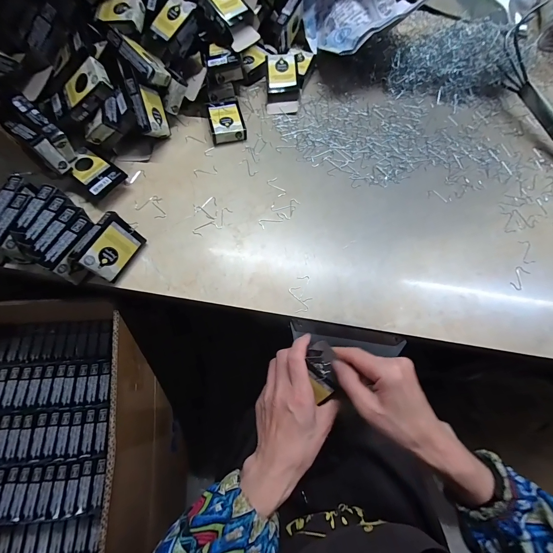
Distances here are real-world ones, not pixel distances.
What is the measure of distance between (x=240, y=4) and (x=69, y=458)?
75.9 centimetres

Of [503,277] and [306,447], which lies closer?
[306,447]

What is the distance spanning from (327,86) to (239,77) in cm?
16.1

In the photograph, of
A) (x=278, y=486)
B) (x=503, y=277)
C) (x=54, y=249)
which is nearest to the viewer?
(x=278, y=486)

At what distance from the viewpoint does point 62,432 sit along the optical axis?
45.1 centimetres

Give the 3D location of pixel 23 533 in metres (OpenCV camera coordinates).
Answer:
(-0.405, 0.413, 0.449)

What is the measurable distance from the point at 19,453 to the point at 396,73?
889 millimetres

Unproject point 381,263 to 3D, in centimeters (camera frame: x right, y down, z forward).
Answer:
(14.3, -1.8, 38.2)

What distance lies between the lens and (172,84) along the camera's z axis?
16.90 inches

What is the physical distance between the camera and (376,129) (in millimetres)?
477

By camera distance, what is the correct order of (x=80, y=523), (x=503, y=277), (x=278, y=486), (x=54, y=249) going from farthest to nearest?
(x=80, y=523)
(x=503, y=277)
(x=54, y=249)
(x=278, y=486)

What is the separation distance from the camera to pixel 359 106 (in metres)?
0.493

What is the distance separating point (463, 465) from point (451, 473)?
0.042ft

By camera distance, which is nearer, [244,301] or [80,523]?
[244,301]

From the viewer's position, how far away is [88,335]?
49.8 cm

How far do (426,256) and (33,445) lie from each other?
2.191ft

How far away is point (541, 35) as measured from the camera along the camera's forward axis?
0.558 m

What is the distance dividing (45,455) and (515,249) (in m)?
0.773

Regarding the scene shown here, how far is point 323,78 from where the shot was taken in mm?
526

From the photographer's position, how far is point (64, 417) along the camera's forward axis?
457 mm

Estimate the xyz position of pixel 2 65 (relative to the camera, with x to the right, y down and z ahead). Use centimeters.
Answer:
(-32.9, -25.3, 33.6)

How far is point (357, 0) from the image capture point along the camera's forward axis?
476mm
